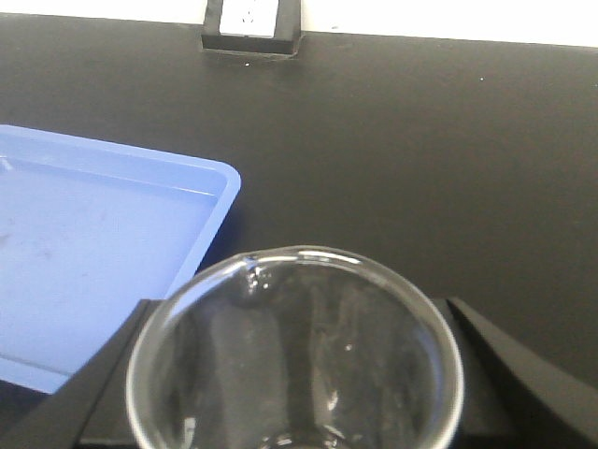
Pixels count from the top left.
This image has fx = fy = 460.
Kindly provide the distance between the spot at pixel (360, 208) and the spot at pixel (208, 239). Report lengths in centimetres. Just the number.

16.3

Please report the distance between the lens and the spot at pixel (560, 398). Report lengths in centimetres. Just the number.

7.3

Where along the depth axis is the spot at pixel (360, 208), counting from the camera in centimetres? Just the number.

48.0

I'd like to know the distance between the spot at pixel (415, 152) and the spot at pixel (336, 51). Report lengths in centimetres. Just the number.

27.3

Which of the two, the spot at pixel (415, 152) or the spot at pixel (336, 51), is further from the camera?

spot at pixel (336, 51)

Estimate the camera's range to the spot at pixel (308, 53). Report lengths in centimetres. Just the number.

73.0

